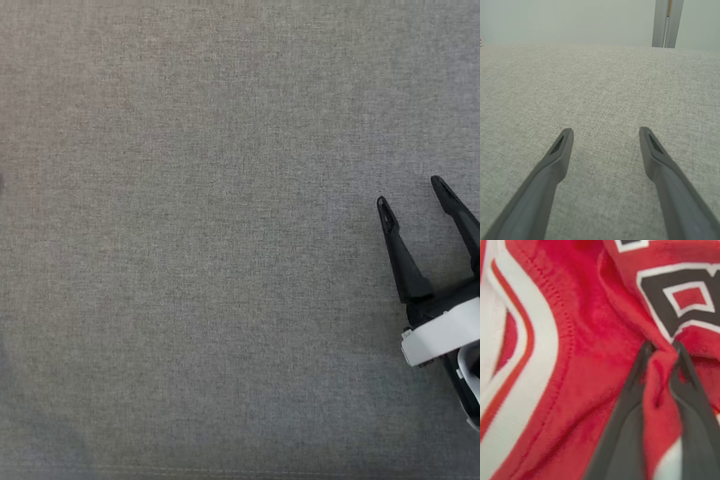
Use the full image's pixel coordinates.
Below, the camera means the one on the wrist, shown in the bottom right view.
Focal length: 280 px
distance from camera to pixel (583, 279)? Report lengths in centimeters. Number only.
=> 13.9
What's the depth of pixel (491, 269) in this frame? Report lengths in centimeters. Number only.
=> 15.2
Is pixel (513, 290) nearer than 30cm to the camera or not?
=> yes
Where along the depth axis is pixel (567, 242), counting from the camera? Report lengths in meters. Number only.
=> 0.144
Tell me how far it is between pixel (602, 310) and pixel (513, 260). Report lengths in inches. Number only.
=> 2.3
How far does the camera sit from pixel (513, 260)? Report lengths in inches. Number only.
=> 5.9
